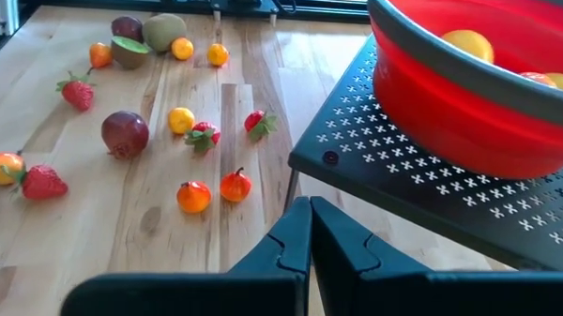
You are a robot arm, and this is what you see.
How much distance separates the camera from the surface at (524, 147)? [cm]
14.6

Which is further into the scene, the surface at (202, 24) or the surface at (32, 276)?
surface at (202, 24)

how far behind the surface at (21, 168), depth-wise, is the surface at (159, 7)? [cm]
27.3

